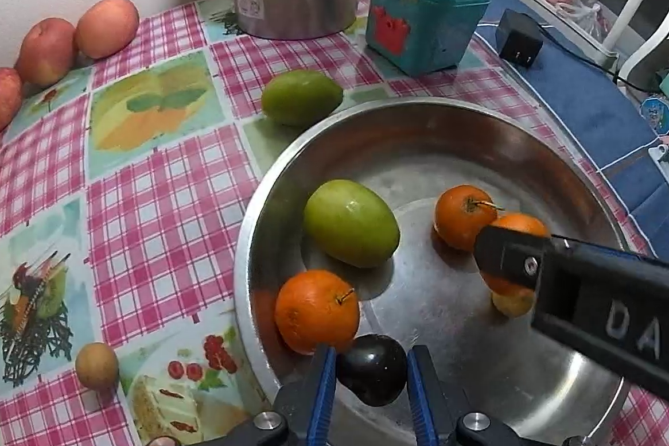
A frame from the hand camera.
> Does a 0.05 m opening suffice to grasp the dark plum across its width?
yes
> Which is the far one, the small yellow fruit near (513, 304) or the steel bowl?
steel bowl
